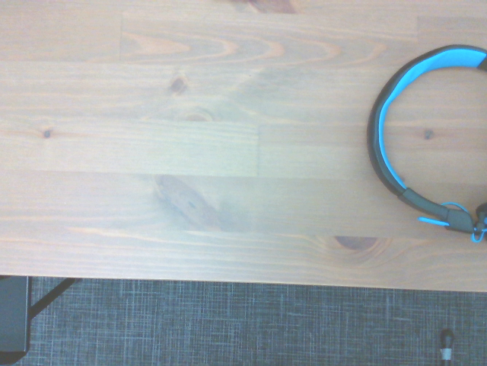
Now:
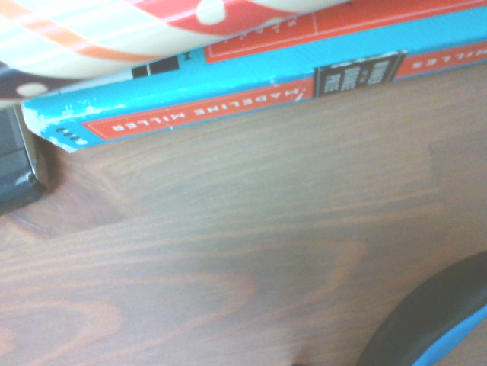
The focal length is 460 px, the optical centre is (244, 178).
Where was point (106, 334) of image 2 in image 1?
[276, 56]
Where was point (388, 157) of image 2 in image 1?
[403, 16]
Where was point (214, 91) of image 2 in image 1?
out of view
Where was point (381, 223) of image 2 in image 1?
[394, 40]
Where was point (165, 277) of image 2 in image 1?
[305, 40]
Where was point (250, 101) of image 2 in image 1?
out of view
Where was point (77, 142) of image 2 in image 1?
out of view
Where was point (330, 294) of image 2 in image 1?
[367, 61]
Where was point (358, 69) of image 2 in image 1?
out of view
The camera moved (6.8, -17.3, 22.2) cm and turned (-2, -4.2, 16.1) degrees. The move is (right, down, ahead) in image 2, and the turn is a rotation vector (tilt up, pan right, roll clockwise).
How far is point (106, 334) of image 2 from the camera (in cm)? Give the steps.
Match in image 1: (276, 56)
Lens distortion: small
Without the rotation = (276, 56) rotated by (2, 4.2, -16.1) degrees = (272, 29)
Parallax in y = 29 - 334 = -305 px
Pixels from centre = 29 - 178 = -149 px
Depth = (focal length · move down - pixels from centre · move ahead) / parallax = (460 · (-17.3) - (-149) · 22.2) / (-305) = (-7958 - (-3307.8)) / (-305) = -4650.2 / (-305) = 15.2 cm
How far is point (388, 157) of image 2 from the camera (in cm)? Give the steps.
Match in image 1: (403, 16)
Lens distortion: small
Without the rotation = (403, 16) rotated by (2, 4.2, -16.1) degrees = (388, -51)
Parallax in y = -51 - 157 = -208 px
Pixels from centre = -51 - 178 = -229 px
Depth = (focal length · move down - pixels from centre · move ahead) / parallax = (460 · (-17.3) - (-229) · 22.2) / (-208) = (-7958 - (-5083.8)) / (-208) = -2874.2 / (-208) = 13.8 cm
